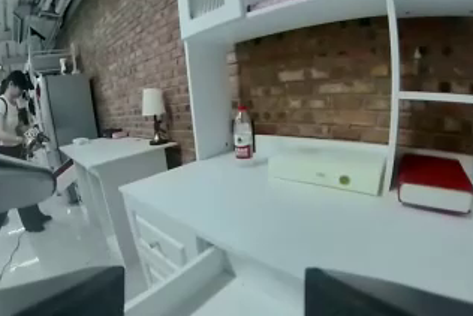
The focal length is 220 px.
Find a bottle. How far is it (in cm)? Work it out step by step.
Location: (243, 132)
Endpoints: (243, 107), (243, 159)
Span in pixels = 159 − 107 = 52 px
Physical span ≈ 18.7 cm
Distance from the camera = focal length × physical span ÷ span in pixels = 220 × 18.7 ÷ 52 = 79.1 cm
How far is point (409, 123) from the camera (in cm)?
61.5
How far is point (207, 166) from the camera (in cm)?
88.6
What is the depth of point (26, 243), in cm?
171.8
